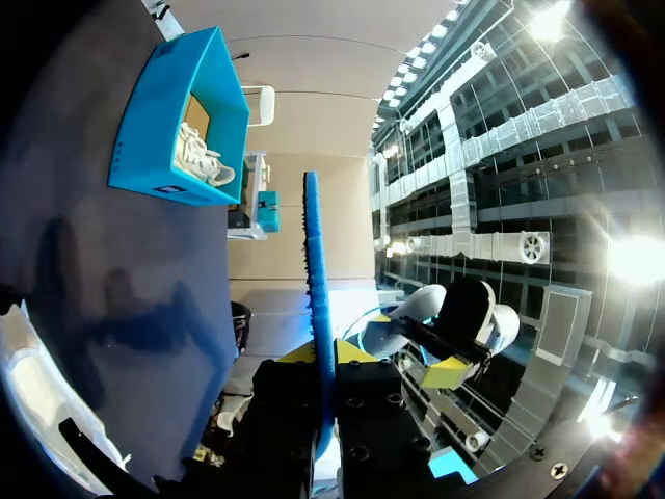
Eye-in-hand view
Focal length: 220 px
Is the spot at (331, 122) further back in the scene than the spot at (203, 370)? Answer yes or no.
yes

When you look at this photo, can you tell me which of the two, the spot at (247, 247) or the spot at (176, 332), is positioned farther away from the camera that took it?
spot at (247, 247)

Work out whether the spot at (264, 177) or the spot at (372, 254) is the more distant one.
spot at (372, 254)

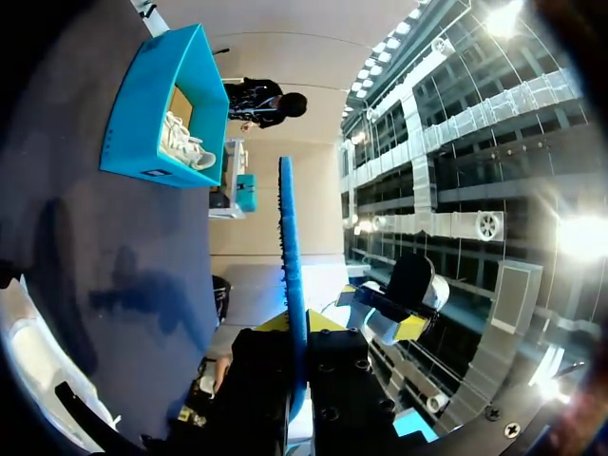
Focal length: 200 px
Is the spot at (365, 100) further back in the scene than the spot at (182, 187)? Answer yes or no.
yes

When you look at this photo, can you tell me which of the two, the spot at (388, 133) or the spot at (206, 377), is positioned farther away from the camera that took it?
spot at (388, 133)

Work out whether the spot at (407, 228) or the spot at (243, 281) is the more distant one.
spot at (407, 228)

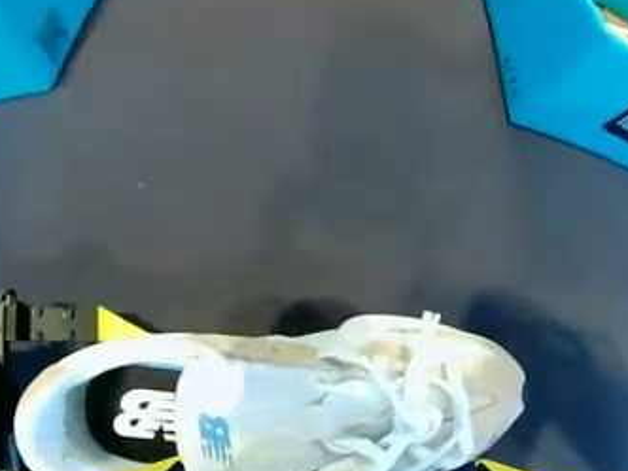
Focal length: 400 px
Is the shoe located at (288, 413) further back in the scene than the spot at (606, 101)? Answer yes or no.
no

